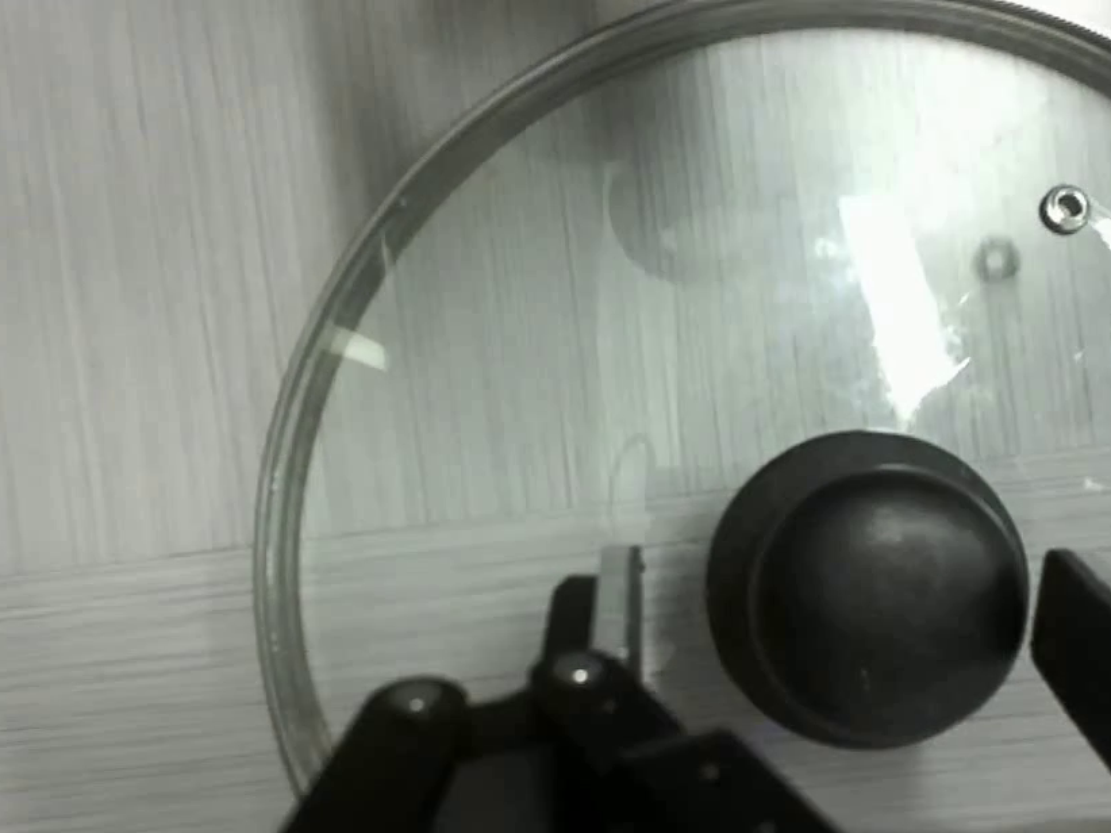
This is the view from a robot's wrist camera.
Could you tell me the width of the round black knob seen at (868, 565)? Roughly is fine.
6 cm

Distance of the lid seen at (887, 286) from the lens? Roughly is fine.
22 cm

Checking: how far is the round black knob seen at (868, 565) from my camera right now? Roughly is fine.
17 cm

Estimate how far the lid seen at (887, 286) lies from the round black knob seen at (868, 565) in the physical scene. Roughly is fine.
8 cm

